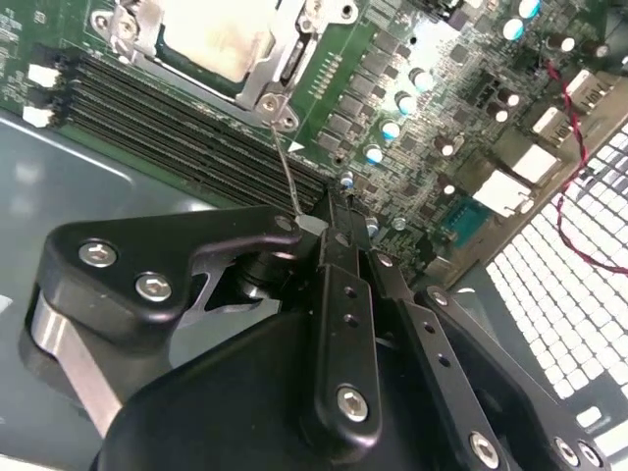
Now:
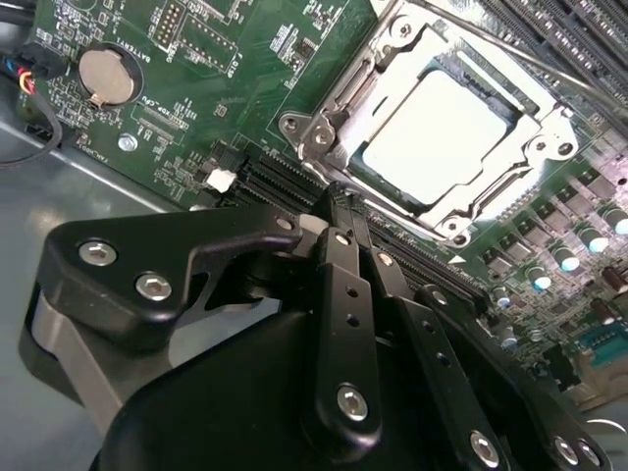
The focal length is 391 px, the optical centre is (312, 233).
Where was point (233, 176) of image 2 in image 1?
[55, 72]
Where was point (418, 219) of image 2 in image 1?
[237, 101]
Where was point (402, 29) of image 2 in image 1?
out of view
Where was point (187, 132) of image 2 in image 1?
[19, 44]
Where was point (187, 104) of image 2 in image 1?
[10, 14]
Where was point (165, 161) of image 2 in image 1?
[8, 76]
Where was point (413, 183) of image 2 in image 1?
[217, 61]
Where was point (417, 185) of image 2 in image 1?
[222, 64]
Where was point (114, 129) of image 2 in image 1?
out of view
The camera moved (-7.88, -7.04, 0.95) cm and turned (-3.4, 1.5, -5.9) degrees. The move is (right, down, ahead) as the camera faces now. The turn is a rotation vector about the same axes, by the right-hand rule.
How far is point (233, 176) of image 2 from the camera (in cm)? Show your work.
Same point in image 1: (55, 72)
Lens distortion: small
Without the rotation = (55, 72) rotated by (3.4, -1.5, 5.9) degrees = (52, 13)
Parallax in x = 52 - 233 = -181 px
Pixels from centre = 52 - 312 = -260 px
Depth = (focal length * move right - pixels from centre * move ahead) / parallax = (391 * (-7.88) - (-260) * 0.95) / (-181) = (-3081.08 - (-247)) / (-181) = -2834.08 / (-181) = 15.7 cm
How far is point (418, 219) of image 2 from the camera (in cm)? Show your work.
Same point in image 1: (237, 101)
Lens distortion: small
Without the rotation = (237, 101) rotated by (3.4, -1.5, 5.9) degrees = (240, 66)
Parallax in x = 240 - 418 = -178 px
Pixels from centre = 240 - 312 = -72 px
Depth = (focal length * move right - pixels from centre * move ahead) / parallax = (391 * (-7.88) - (-72) * 0.95) / (-178) = (-3081.08 - (-68.4)) / (-178) = -3012.68 / (-178) = 16.9 cm
